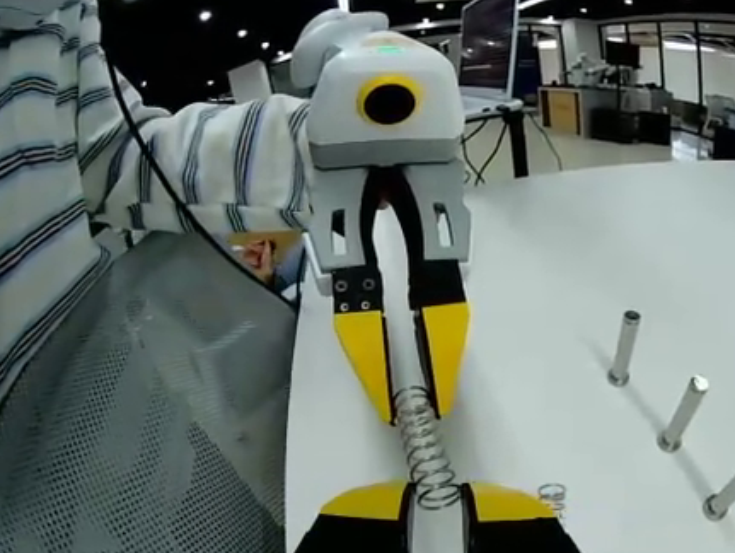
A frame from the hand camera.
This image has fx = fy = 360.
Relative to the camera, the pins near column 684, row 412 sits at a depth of 129 millimetres.
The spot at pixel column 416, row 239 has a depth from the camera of 175 millimetres.
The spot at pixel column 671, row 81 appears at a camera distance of 3120 millimetres.
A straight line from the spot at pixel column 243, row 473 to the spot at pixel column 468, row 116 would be 577 millimetres long.
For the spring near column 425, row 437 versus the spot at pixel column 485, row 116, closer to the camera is the spring near column 425, row 437.
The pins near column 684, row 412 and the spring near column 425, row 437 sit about 148 millimetres from each other.
